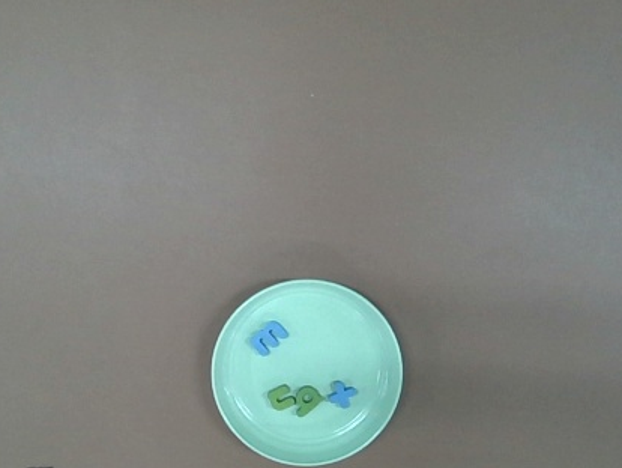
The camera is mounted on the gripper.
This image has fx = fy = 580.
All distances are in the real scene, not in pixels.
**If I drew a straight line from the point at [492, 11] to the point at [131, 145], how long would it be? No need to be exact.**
398 mm

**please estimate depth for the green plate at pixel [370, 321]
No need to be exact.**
616 mm

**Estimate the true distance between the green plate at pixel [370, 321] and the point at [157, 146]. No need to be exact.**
290 mm

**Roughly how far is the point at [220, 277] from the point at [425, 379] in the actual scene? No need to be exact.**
250 mm

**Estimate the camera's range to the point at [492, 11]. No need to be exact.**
634 mm

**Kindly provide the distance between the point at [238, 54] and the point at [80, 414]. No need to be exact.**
422 mm

